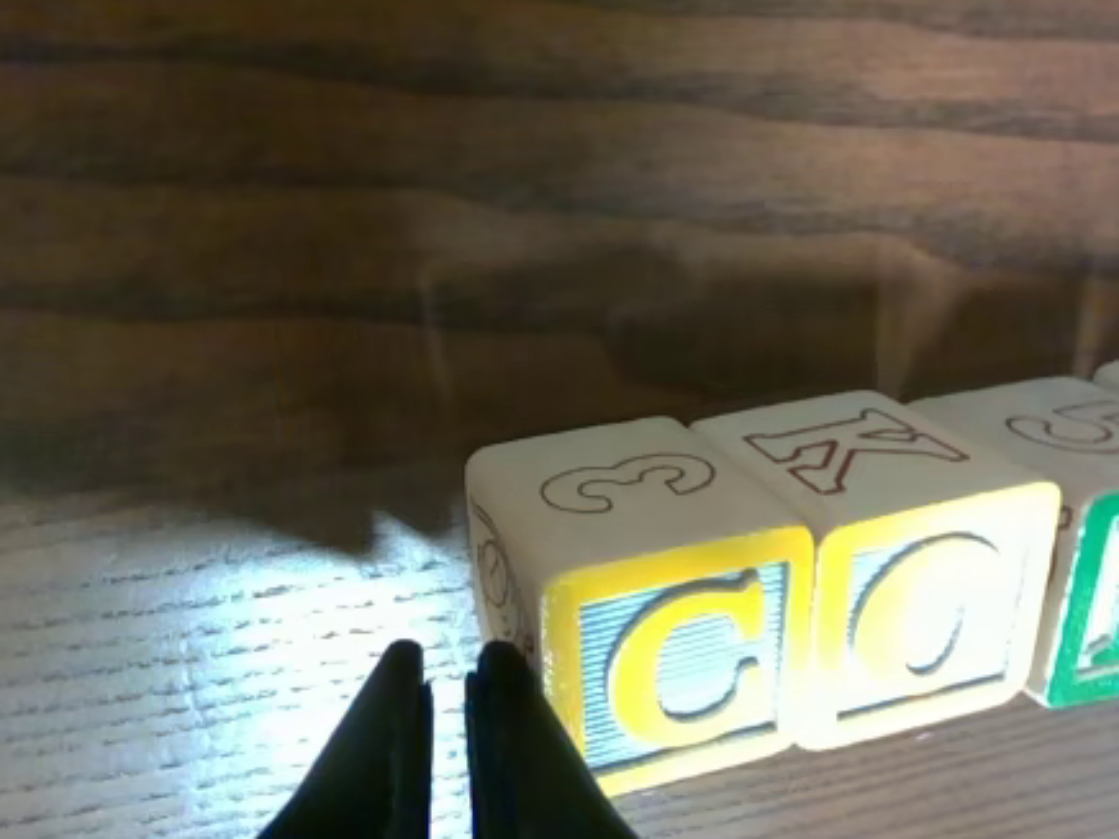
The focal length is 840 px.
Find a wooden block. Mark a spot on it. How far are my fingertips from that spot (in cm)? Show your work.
Where the fingertips would meet: at (434, 688), depth ~ 9.5 cm
Wooden block: at (930, 516), depth ~ 8.7 cm
Ahead = object depth - fingertip depth = 8.7 - 9.5 = -0.8 cm
Right of the fingertips ~ 5.2 cm
Down from the fingertips ~ -2.1 cm
Distance = sqrt(ahead**2 + right**2 + down**2) = sqrt((-0.8)**2 + 5.2**2 + (-2.1)**2) = 5.7 cm
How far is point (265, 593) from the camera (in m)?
0.107
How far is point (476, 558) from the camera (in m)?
0.105
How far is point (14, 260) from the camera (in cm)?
8.8
